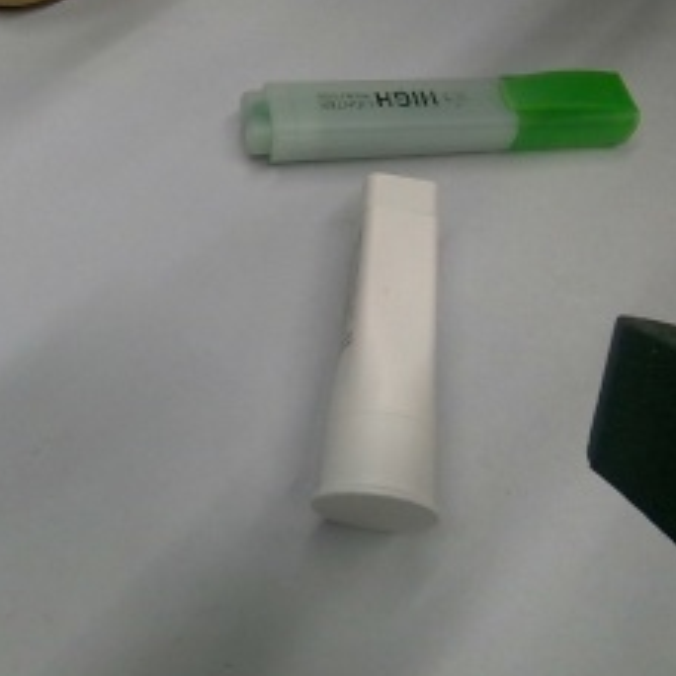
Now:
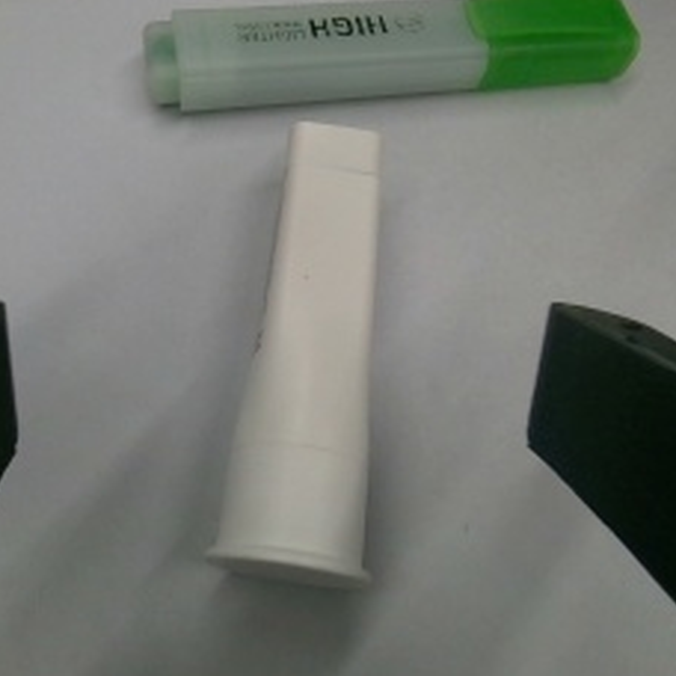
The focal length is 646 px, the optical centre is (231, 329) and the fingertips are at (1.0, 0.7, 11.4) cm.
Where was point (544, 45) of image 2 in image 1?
[562, 117]
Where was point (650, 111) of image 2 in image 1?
[650, 171]
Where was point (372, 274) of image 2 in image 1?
[435, 290]
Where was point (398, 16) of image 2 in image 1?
[446, 91]
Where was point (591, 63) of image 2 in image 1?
[600, 132]
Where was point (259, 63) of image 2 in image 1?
[336, 126]
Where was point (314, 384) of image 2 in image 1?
[395, 370]
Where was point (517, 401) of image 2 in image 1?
[549, 398]
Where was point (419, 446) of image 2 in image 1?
[470, 428]
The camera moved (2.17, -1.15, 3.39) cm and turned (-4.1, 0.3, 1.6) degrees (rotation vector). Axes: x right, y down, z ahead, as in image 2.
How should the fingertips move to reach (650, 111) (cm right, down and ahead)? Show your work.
Same point in image 1: (650, 171)
Lens distortion: small
Without the rotation = (650, 171) rotated by (4.1, -0.3, -1.6) degrees = (649, 110)
Shift in x = 649 - 650 = -1 px, too small to triangulate
Depth ~ 16.6 cm
Right of the camera ~ 10.9 cm
Down from the camera ~ -5.7 cm
Offset = (right, down, depth) - fingertips = (10.9, -5.7, 16.6) - (1.0, 0.7, 11.4) = (9.9, -6.4, 5.2) cm
Would the fingertips close on that exact spot? no
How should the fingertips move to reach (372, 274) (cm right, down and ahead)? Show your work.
Same point in image 1: (435, 290)
Lens distortion: small
Without the rotation = (435, 290) rotated by (4.1, -0.3, -1.6) degrees = (431, 238)
Shift in x = 431 - 372 = 59 px
Pixels from centre = 431 - 231 = 200 px
Depth = (focal length * move right - pixels from centre * move ahead) / shift = (646 * 2.17 - 200 * 3.39) / 59 = (1401.82 - 678) / 59 = 723.82 / 59 = 12.3 cm
Right of the camera = (x - centre x) * depth / focal length = (372 - 231) * 12.3 / 646 = 2.7 cm
Down from the camera = (y - centre y) * depth / focal length = (274 - 329) * 12.3 / 646 = -1.0 cm
Offset = (right, down, depth) - fingertips = (2.7, -1.0, 12.3) - (1.0, 0.7, 11.4) = (1.7, -1.7, 0.9) cm
Would the fingertips close on that exact spot? maybe
